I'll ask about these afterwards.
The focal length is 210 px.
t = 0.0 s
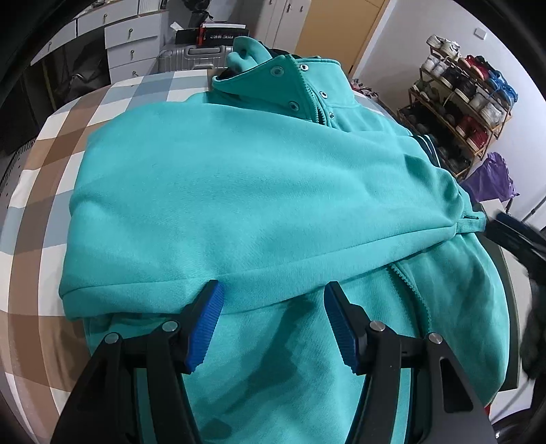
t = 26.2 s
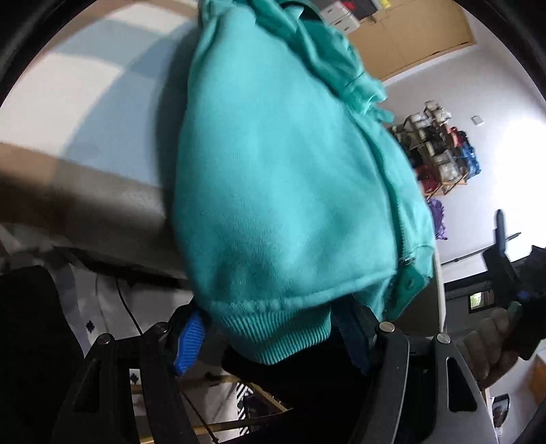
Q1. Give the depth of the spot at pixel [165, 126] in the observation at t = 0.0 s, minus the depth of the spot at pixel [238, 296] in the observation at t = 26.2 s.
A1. 5.0 cm

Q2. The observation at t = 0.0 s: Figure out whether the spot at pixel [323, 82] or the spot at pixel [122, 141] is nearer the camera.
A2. the spot at pixel [122, 141]

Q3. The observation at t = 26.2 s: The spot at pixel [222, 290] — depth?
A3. 7.3 cm

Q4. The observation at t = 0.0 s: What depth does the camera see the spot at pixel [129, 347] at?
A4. 5.3 cm

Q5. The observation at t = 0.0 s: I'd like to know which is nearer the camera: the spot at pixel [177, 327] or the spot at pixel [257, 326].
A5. the spot at pixel [177, 327]

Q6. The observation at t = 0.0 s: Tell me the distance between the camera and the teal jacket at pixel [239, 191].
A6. 11.4 cm

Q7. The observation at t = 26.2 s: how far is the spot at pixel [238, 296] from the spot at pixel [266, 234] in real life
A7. 2.5 cm

